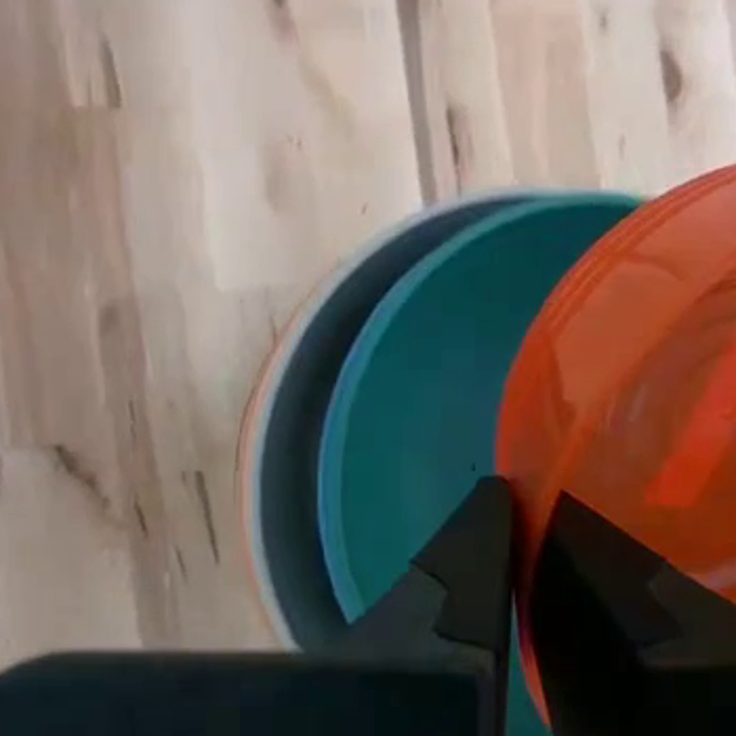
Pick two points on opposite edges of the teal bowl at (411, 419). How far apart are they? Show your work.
Actual size ≈ 10.7 cm
Opposite edges: (330, 579), (533, 203)
Size in the image = √((533 - 330)² + (579 - 203)²) = 427 px
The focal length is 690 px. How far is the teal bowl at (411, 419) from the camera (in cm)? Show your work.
Distance = focal length · actual size / size in the image = 690 · 10.7 / 427 = 17.3 cm
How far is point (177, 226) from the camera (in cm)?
26.7
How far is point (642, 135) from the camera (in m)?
0.33
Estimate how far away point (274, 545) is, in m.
0.17
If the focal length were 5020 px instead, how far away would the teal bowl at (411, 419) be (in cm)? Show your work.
Distance = focal length · actual size / size in the image = 5020 · 10.7 / 427 = 125.8 cm
